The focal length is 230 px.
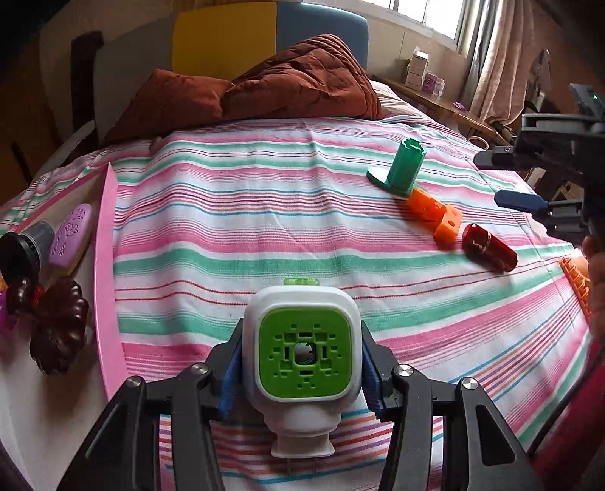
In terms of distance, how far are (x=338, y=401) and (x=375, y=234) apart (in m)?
0.14

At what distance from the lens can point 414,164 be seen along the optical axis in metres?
0.20

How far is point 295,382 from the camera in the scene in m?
0.08

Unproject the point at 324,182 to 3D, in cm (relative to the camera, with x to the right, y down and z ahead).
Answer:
(2.3, -8.0, 21.8)

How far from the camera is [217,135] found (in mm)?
271

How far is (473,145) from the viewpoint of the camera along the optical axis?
16.98 inches

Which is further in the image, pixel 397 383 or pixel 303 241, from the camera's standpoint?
pixel 303 241

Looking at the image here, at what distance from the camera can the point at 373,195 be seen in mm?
221

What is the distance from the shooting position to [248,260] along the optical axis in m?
0.15

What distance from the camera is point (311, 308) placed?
0.291ft

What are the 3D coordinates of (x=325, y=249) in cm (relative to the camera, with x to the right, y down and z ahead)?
(1.8, -1.1, 16.9)

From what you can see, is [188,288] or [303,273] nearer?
[188,288]

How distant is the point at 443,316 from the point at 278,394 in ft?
0.43

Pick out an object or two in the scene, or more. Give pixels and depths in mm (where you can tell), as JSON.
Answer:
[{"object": "brown quilt", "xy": [272, 87], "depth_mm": 277}, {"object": "red cylinder", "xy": [487, 247], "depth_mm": 173}, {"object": "grey-black cylinder", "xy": [22, 249]}, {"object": "pink tray", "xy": [107, 264], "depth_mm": 124}, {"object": "green grille", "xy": [304, 357], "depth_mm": 85}]

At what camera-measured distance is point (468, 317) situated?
0.14m

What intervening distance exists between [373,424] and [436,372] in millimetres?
55

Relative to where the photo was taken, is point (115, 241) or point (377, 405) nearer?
point (377, 405)

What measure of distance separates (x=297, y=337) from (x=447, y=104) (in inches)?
46.75
